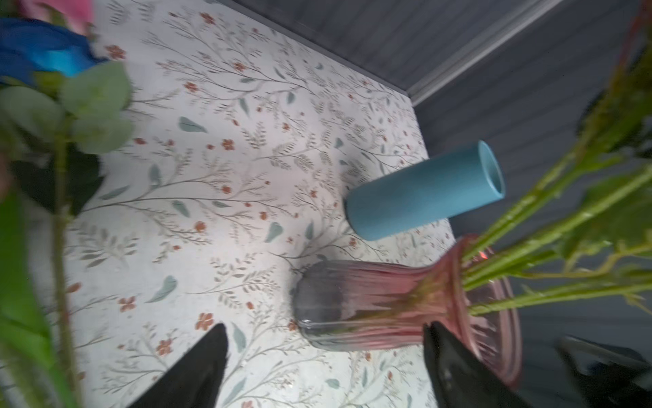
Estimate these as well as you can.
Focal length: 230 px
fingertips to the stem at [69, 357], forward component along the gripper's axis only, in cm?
4.4 cm
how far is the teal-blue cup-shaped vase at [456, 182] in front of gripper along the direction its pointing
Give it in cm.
18.9 cm
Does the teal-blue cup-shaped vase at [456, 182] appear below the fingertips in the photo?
No
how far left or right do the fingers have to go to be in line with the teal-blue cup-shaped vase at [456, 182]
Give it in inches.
6.1 in to the right
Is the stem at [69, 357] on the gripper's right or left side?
Left
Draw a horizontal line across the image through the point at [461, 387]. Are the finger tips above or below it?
Above
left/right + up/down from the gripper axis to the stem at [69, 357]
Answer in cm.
19.7 cm to the left; 8.9 cm down
